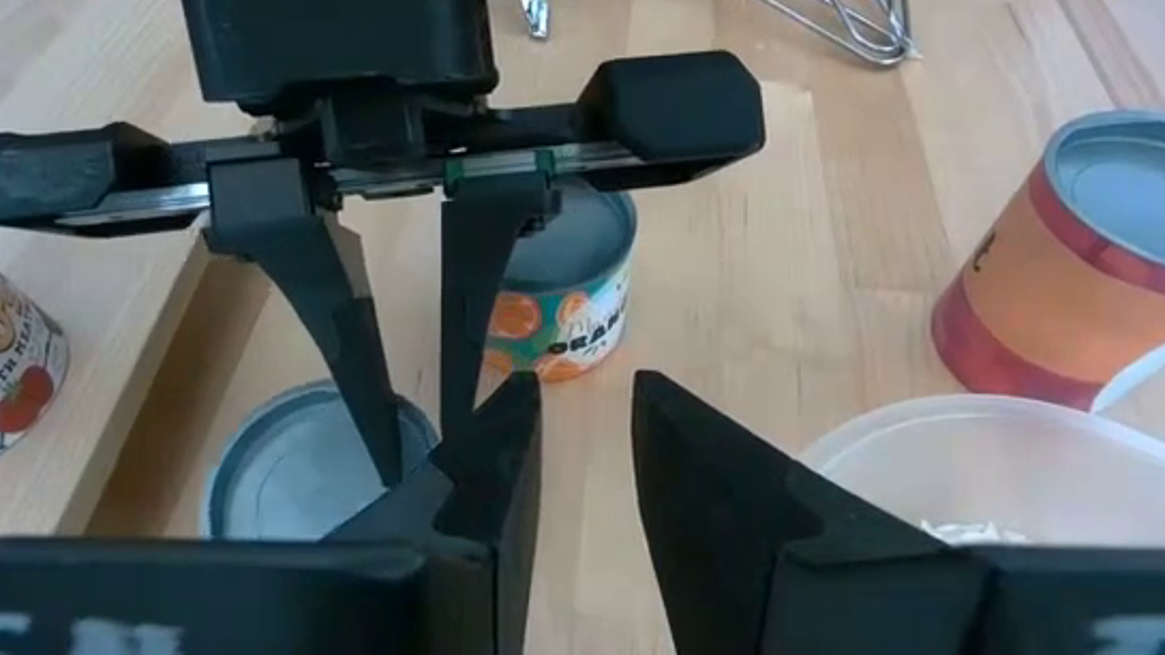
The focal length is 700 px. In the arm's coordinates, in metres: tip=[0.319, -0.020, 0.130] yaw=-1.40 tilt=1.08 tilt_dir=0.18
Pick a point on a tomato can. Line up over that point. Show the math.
Tomato can: pixel (557, 326)
Where the gripper would land: (563, 636)
Gap right in the picture ≈ 0.000 m
Gap up in the picture ≈ 0.085 m
Picture right, in the arm's axes = (cos(yaw), sin(yaw)) = (cos(-1.40), sin(-1.40)) = (0.170, -0.985)
Picture up, in the arm's axes = (-sin(yaw), cos(yaw)) = (0.985, 0.170)
Move = gap right × picture right + gap up × picture up = 0.000 × (0.170, -0.985) + 0.085 × (0.985, 0.170) = (0.084, 0.014) m
New position = tip + move = (0.319, -0.020) + (0.084, 0.014) = (0.403, -0.006) m
Length of the move = √(0.084² + 0.014²) = 0.085 m
Lined up already (within 0.02 m)? 0.085 ≥ 0.02, so no
